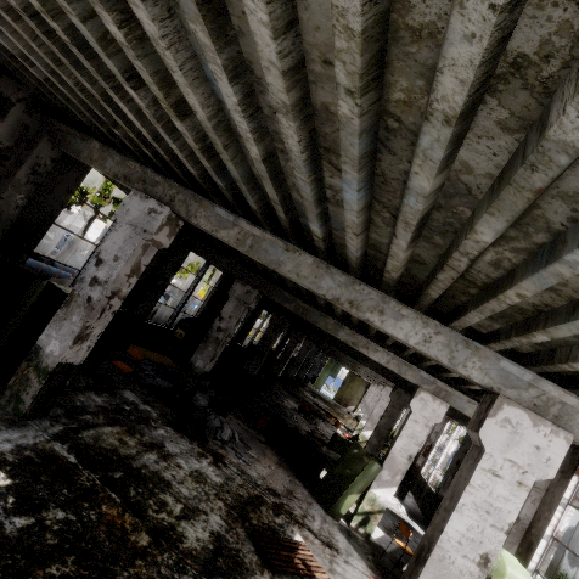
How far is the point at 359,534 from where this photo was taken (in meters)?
10.0

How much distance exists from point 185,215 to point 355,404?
140 ft

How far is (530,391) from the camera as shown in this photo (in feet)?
15.7

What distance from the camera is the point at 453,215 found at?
3.13 meters

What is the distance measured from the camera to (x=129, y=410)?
8481 mm

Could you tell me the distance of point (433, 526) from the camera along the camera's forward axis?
4.91m

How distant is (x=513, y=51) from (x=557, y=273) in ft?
5.43

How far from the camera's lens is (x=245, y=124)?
3224 mm

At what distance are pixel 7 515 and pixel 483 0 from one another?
18.7ft

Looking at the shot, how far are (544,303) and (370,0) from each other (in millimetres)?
3157

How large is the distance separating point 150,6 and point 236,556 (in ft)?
22.5

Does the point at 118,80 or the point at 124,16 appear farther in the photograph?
the point at 118,80

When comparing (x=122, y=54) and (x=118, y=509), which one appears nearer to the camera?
(x=122, y=54)

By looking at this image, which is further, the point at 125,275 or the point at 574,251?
the point at 125,275

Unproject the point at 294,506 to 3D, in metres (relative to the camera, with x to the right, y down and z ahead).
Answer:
(0.09, 4.98, 9.17)

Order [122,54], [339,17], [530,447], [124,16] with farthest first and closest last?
[530,447], [122,54], [124,16], [339,17]

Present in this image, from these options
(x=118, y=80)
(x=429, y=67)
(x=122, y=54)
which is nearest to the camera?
(x=429, y=67)

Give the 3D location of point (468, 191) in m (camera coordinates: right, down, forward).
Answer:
(1.21, -0.68, 2.72)

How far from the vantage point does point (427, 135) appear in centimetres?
215

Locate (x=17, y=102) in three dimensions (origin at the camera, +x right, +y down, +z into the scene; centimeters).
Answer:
(-474, -326, 638)

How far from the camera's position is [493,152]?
2.25m

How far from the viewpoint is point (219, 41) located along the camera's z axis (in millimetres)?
2428

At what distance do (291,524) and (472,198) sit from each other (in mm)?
7751
